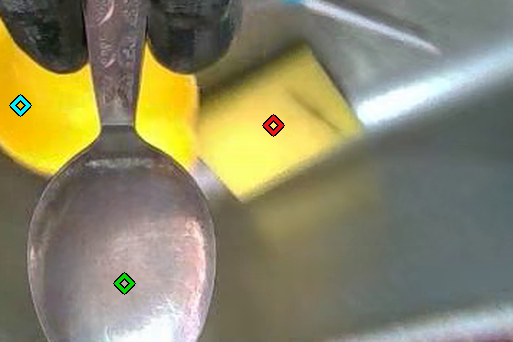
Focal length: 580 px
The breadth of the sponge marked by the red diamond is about 8.9 centimeters.
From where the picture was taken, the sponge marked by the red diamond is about 34.0 centimeters away.
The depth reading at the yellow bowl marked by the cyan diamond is 28.8 centimeters.
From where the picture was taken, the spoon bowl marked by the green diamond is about 11.3 centimeters away.
